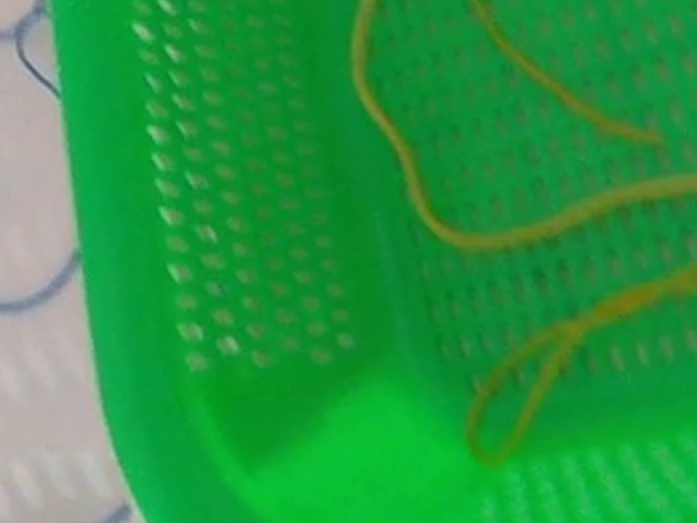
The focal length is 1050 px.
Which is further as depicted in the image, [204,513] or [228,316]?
[228,316]

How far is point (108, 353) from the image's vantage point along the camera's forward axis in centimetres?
24.3

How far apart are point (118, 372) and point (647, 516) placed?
0.12 meters

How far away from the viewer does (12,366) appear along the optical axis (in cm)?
37.8

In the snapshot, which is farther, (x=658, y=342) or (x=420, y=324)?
(x=420, y=324)

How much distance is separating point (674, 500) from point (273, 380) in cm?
9.8

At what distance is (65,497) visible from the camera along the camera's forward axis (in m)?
0.36

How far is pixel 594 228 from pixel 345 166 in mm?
74

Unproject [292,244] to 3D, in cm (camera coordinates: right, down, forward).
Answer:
(-1.6, -0.5, 29.5)

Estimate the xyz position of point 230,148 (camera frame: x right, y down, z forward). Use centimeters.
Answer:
(-3.2, -3.1, 28.5)

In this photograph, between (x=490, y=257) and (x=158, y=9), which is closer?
(x=158, y=9)

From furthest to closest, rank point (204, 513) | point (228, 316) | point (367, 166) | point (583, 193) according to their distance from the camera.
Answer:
point (367, 166)
point (583, 193)
point (228, 316)
point (204, 513)

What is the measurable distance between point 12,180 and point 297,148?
0.449ft

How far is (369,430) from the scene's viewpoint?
0.29 meters

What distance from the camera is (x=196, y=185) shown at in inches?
10.74

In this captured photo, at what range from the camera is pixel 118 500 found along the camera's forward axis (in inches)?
13.93

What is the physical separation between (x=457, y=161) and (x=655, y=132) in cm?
5.5

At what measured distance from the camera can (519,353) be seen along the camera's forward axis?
29.7 centimetres

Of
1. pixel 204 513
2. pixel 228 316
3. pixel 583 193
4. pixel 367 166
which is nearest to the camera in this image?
pixel 204 513

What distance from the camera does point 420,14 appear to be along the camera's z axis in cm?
31.8

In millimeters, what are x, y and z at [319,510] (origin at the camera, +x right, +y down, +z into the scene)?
(-7, 55, 244)

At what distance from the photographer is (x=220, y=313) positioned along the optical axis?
266 mm

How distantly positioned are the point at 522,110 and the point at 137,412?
140 millimetres
